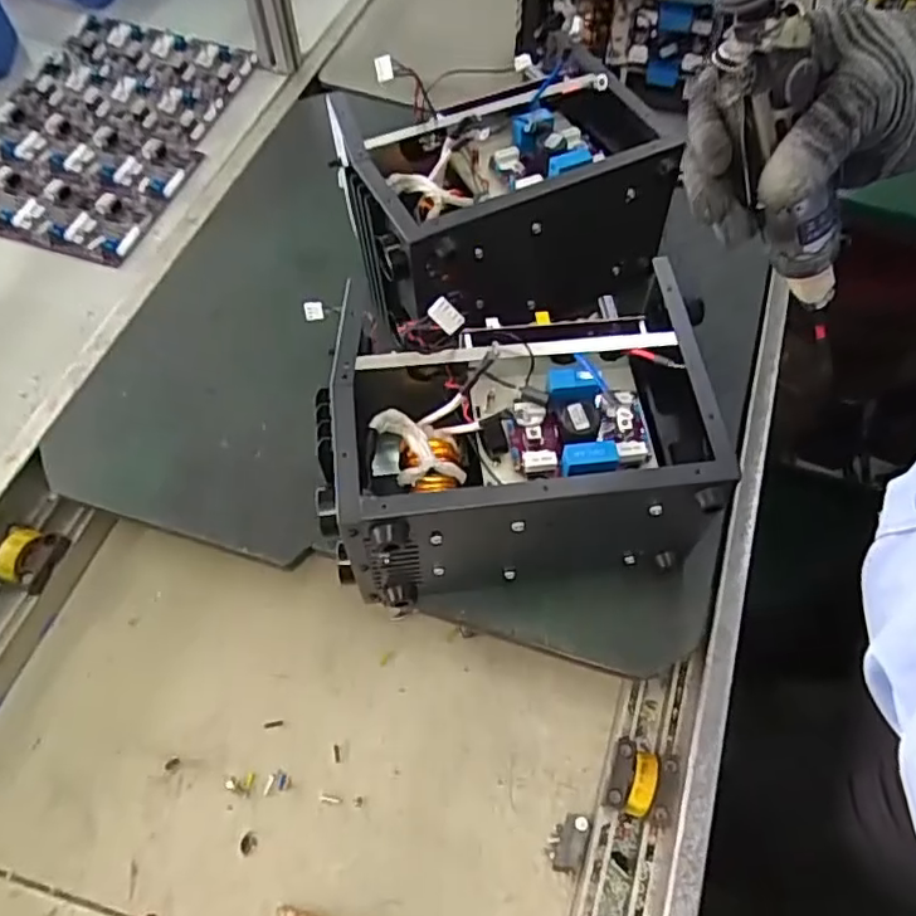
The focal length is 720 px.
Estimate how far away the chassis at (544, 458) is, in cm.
56.1
